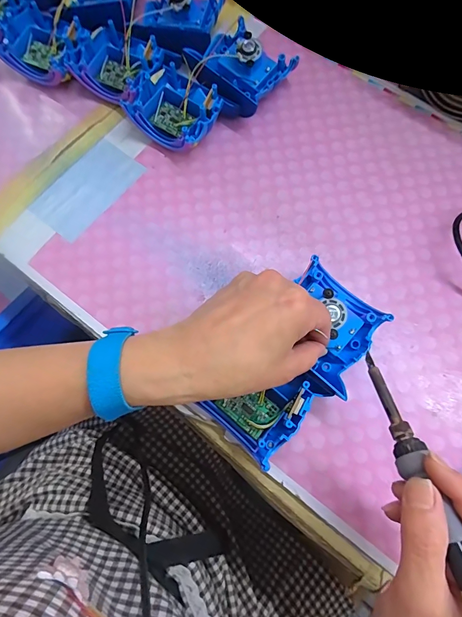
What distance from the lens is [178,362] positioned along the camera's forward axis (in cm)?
20.5

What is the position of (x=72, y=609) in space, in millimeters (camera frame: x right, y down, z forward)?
(-83, 158, 186)

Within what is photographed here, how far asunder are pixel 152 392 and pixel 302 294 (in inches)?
4.20

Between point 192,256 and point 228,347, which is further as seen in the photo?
point 192,256

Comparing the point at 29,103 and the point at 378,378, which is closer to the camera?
the point at 378,378

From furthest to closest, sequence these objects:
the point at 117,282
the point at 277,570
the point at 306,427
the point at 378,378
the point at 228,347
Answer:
the point at 277,570
the point at 117,282
the point at 306,427
the point at 378,378
the point at 228,347

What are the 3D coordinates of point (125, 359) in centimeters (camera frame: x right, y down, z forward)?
(-6.2, 3.0, 21.0)

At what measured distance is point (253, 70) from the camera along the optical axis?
374mm

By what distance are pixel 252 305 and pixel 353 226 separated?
19.0 cm

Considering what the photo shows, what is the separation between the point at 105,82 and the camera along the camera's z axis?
0.380 m

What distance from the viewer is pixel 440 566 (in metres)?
0.174

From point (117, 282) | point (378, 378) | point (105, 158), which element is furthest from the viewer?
point (105, 158)

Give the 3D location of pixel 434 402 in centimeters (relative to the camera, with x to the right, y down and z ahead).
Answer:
(17.3, 8.0, 30.1)

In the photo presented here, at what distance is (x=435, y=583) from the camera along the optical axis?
17.2 cm

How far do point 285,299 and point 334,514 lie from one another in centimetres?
18.8

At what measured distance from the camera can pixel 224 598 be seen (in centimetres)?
39.3

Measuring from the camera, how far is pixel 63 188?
14.12 inches

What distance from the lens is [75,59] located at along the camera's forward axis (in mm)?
373

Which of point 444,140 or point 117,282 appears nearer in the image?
point 117,282

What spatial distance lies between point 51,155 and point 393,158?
1.179 ft

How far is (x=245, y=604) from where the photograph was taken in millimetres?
411

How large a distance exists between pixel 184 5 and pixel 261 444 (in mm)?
450
